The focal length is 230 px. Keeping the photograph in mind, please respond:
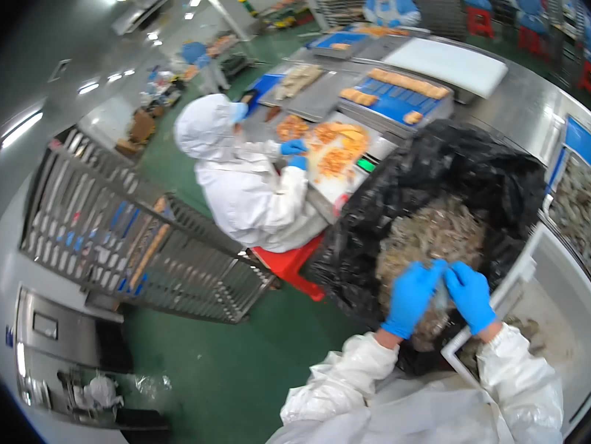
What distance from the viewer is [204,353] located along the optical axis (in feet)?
6.39

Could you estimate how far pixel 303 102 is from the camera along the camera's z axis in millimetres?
1282

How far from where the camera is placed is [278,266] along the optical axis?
3.828 ft

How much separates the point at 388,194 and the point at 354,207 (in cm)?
10.7

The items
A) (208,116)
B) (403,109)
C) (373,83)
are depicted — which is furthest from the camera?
(373,83)

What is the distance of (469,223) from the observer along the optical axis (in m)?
0.51

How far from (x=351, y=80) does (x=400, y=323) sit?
4.010 feet

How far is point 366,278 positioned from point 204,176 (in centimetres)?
63.5

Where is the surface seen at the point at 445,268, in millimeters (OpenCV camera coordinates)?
(252, 80, 318)

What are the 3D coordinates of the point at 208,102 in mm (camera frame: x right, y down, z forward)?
(-269, -359, 586)

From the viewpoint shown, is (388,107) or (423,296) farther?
(388,107)

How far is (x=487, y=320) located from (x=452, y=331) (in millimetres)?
129

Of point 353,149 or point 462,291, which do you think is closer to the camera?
point 462,291

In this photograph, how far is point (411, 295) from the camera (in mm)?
322

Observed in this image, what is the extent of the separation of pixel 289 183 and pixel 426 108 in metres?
0.65

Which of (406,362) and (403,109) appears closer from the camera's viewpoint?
(406,362)

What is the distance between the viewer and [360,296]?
50.0 cm

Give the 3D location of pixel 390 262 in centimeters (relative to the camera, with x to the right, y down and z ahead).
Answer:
(25.0, 10.7, 55.8)

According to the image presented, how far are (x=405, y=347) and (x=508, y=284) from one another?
267 millimetres

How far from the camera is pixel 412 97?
78.0 centimetres

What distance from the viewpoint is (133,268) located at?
908mm

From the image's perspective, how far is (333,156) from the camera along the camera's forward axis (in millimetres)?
937

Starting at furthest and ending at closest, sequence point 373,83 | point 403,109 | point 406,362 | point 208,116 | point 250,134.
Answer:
point 250,134 → point 373,83 → point 403,109 → point 208,116 → point 406,362
